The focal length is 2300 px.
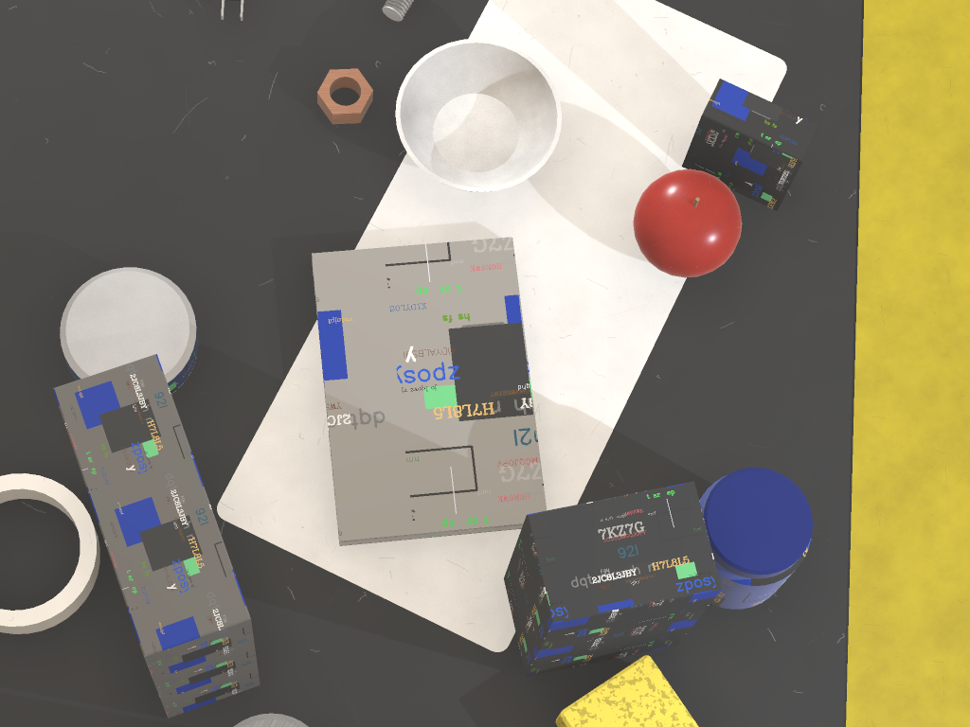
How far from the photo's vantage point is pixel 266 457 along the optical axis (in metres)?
1.46

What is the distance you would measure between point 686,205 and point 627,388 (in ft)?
0.41

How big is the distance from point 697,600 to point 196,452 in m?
0.35

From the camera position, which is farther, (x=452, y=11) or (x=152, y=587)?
(x=452, y=11)

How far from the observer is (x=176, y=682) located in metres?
1.31

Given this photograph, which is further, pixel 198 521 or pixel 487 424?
pixel 487 424

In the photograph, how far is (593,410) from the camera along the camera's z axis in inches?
58.40

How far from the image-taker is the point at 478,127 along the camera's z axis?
5.032ft

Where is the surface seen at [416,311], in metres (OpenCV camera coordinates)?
(-0.044, -0.033, 1.481)

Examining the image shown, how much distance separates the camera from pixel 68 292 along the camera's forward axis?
1.48 metres

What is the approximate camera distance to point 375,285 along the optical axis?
4.870ft

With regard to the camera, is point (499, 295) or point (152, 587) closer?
point (152, 587)

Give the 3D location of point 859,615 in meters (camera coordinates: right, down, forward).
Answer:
(0.383, 0.258, 2.351)

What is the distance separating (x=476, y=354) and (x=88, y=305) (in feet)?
0.81

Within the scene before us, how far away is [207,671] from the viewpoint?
1.31 meters

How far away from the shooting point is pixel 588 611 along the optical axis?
1271mm

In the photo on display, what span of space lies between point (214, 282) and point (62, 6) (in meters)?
0.22

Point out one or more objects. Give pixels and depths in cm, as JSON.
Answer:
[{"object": "bowl", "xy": [478, 115], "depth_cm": 153.6}, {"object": "box", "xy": [161, 534], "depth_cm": 122.9}]
